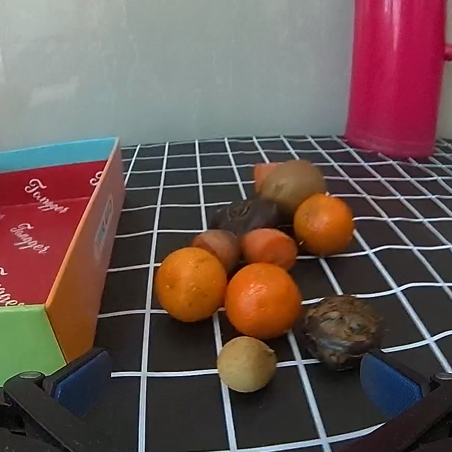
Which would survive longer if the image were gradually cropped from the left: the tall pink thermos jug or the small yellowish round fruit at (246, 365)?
the tall pink thermos jug
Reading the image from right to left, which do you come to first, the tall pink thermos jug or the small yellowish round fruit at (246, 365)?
the tall pink thermos jug
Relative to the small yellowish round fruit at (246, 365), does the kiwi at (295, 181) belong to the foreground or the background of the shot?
the background
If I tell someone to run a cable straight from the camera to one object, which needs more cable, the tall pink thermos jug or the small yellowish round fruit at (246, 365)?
the tall pink thermos jug
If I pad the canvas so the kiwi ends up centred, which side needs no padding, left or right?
left
